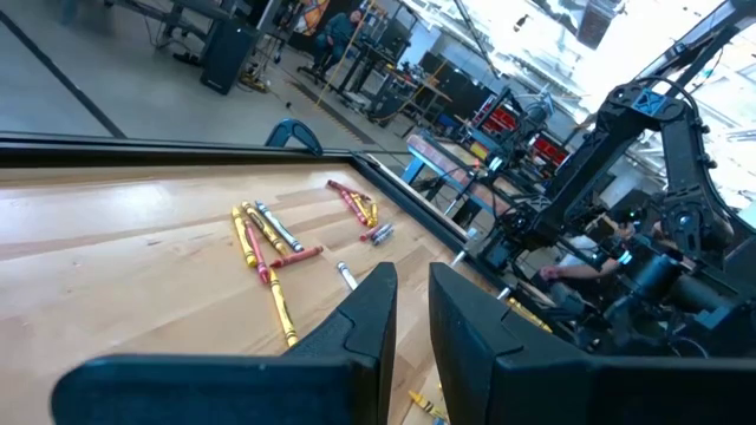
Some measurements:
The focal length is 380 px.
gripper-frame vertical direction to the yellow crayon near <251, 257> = down
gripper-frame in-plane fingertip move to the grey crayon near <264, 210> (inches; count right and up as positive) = [-5.9, -3.8]
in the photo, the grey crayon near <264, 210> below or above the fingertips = above
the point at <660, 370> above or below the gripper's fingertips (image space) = below
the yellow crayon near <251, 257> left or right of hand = left
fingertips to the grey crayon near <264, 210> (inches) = 15.0
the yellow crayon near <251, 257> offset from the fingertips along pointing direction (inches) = 9.6
